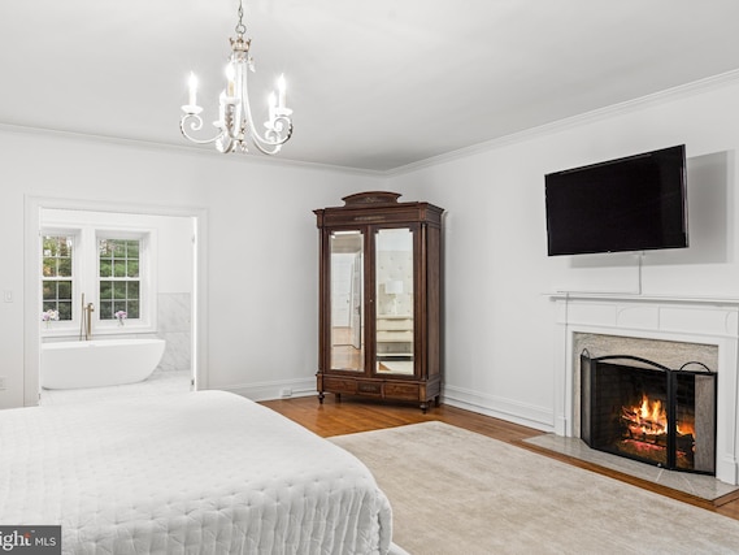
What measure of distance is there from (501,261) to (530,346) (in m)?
0.80

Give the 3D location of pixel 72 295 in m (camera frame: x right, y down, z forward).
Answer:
(-3.85, 0.24, 7.57)

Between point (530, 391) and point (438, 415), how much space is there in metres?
0.90

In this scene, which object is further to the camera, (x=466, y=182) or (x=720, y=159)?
(x=466, y=182)

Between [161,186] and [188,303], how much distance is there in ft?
9.90

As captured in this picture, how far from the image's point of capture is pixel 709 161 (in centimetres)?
357

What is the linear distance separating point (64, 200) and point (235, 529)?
418 cm

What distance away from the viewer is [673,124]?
3.80m

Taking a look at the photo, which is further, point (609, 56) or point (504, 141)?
point (504, 141)

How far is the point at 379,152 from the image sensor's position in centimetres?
567

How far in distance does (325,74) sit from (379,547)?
8.89 feet

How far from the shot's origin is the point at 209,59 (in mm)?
3319

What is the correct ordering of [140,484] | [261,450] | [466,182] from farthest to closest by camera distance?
[466,182]
[261,450]
[140,484]

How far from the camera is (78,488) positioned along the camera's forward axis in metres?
1.76

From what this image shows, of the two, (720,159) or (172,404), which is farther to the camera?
(720,159)

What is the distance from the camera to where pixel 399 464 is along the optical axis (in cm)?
377

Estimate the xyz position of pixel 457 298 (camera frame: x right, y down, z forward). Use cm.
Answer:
(88, 21, 566)

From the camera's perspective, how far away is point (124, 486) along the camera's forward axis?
1762 millimetres

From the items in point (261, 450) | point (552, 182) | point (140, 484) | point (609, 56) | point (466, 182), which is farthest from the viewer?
point (466, 182)

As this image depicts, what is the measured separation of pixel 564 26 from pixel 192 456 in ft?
8.51

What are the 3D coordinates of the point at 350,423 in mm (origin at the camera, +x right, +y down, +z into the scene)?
(-166, 1253, 4953)

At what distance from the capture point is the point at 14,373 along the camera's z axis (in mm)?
4847

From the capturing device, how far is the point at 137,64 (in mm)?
3433
